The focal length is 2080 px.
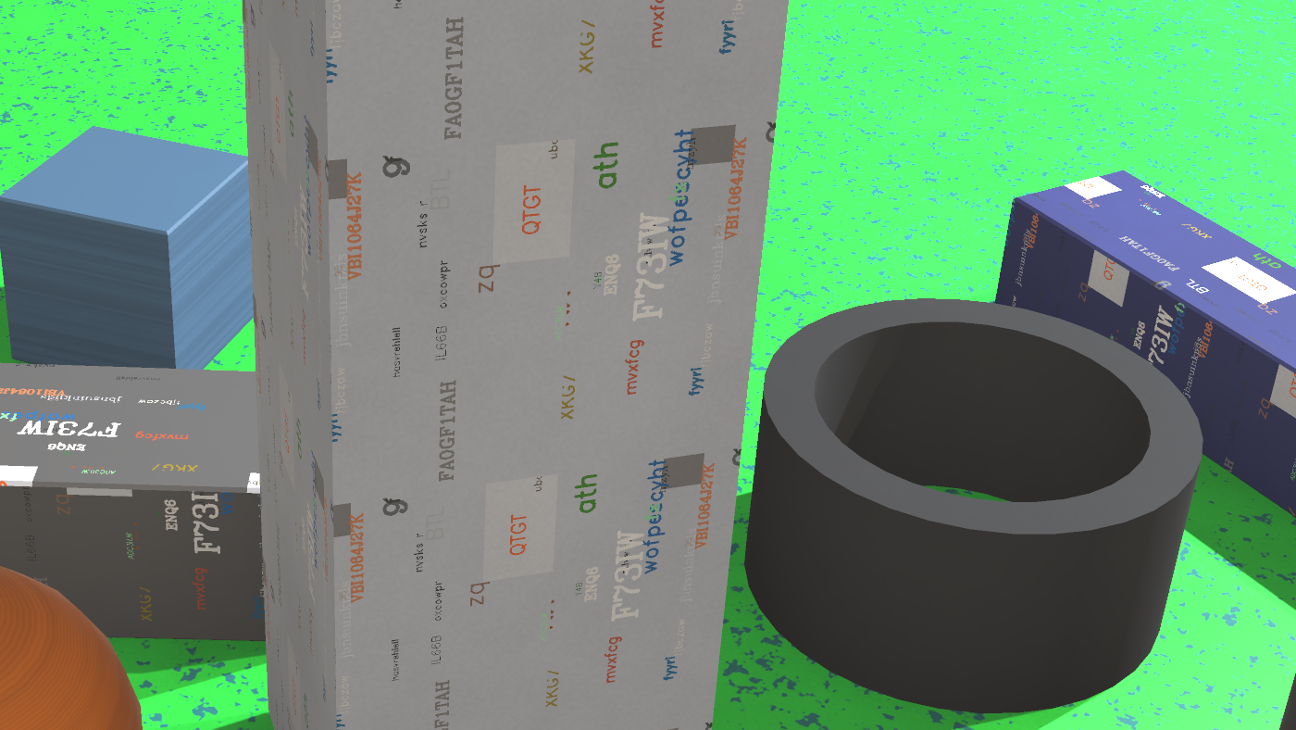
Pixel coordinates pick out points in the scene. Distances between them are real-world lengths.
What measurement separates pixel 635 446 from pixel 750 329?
2.7 cm

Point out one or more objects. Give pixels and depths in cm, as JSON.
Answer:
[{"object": "block", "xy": [128, 254], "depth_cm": 52.2}]

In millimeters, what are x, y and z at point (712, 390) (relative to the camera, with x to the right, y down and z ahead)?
(11, 4, 343)

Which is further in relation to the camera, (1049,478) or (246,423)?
(1049,478)

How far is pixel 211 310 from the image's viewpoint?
0.549 m

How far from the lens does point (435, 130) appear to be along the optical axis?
30.2 centimetres

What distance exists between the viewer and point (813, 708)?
0.451 metres

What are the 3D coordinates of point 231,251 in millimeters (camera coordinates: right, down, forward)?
(-111, -30, 554)

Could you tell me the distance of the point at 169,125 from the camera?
68.0 cm

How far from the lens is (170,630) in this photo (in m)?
0.454

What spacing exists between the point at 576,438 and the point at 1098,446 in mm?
198

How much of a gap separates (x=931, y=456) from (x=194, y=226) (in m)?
0.196

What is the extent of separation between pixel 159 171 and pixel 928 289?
0.225 meters

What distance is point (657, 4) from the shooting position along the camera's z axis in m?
0.303

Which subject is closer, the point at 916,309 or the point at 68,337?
the point at 916,309

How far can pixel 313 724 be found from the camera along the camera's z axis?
37.8cm

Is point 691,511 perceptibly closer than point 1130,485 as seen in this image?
Yes

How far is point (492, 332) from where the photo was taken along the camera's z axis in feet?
1.059
